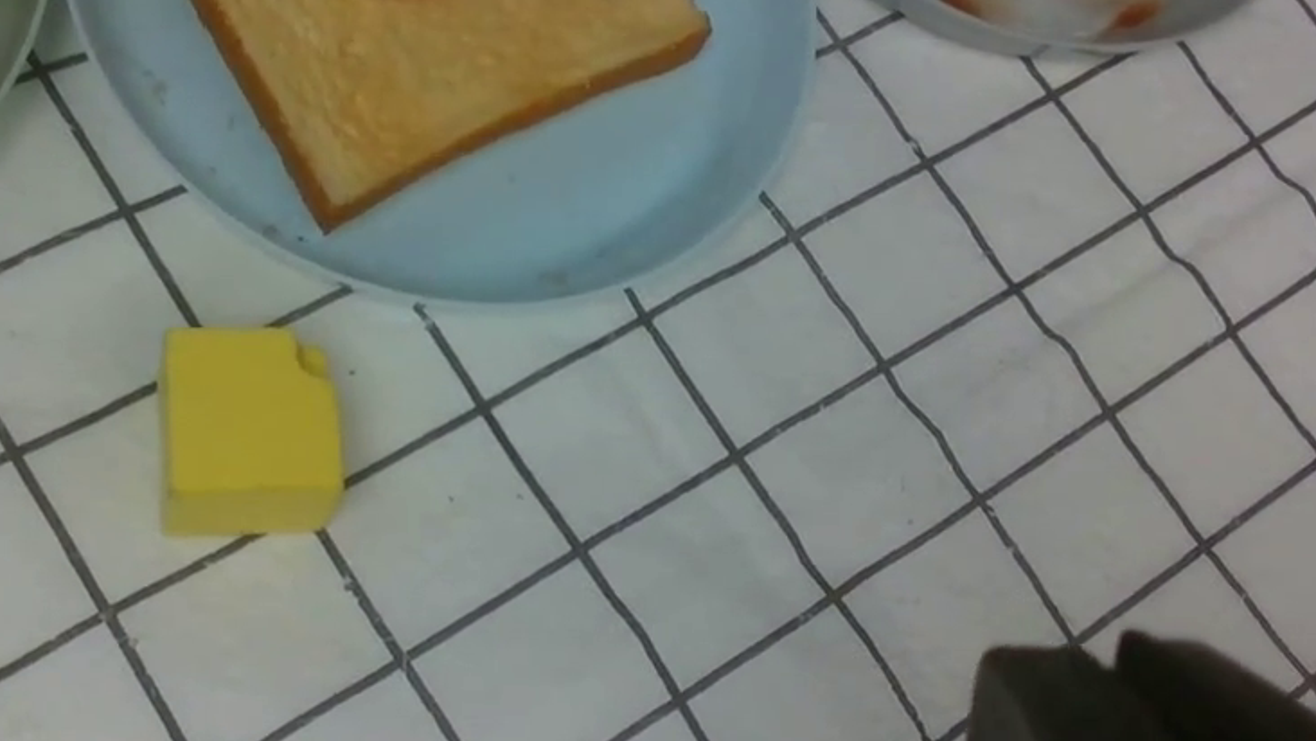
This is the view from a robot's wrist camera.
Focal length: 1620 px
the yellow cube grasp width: 1.4 inches.
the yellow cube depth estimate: 12.7 inches.
